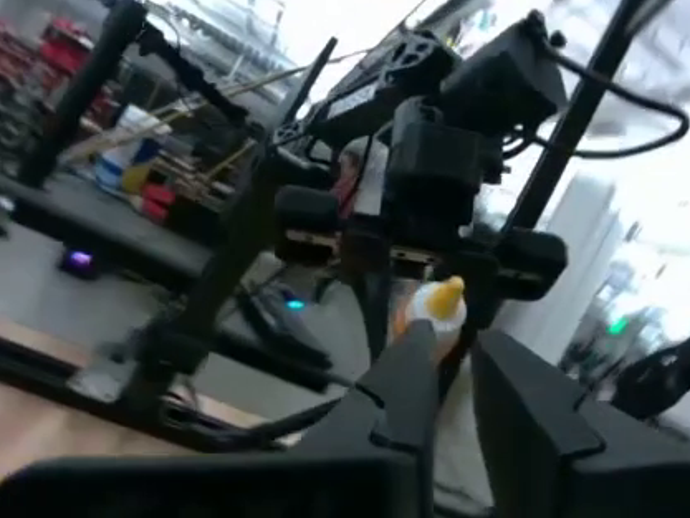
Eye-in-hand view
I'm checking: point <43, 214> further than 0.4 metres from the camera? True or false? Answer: true
